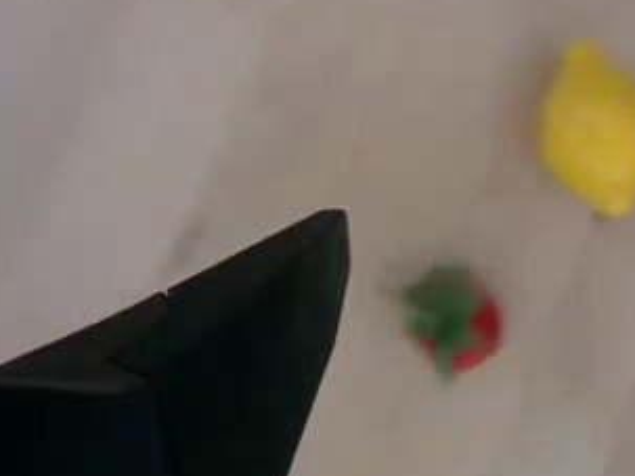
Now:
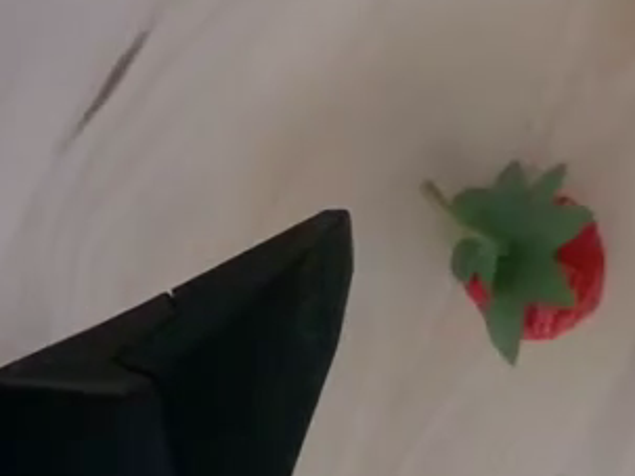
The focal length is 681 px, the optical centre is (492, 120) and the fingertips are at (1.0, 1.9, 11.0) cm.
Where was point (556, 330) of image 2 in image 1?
[473, 366]
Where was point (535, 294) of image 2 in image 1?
[461, 345]
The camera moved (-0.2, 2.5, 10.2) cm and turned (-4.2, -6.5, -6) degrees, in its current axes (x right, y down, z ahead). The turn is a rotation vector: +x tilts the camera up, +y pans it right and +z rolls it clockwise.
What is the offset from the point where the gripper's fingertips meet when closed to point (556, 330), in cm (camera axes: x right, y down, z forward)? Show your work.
Match in image 1: (473, 366)
Lens distortion: small, but there's too little parallax to triangulate reliably
Estimated depth ≈ 15.1 cm
Right of the camera = (x - centre x) * depth / focal length = (556 - 492) * 15.1 / 681 = 1.4 cm
Down from the camera = (y - centre y) * depth / focal length = (330 - 120) * 15.1 / 681 = 4.7 cm
Offset = (right, down, depth) - fingertips = (1.4, 4.7, 15.1) - (1.0, 1.9, 11.0) = (0.4, 2.8, 4.1) cm
Would the fingertips close on that exact spot? no
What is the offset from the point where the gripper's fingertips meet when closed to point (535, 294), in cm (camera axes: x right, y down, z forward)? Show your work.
Match in image 1: (461, 345)
Lens distortion: small, but there's too little parallax to triangulate reliably
Estimated depth ≈ 14.4 cm
Right of the camera = (x - centre x) * depth / focal length = (535 - 492) * 14.4 / 681 = 0.9 cm
Down from the camera = (y - centre y) * depth / focal length = (294 - 120) * 14.4 / 681 = 3.7 cm
Offset = (right, down, depth) - fingertips = (0.9, 3.7, 14.4) - (1.0, 1.9, 11.0) = (-0.1, 1.8, 3.4) cm
Would the fingertips close on that exact spot? no
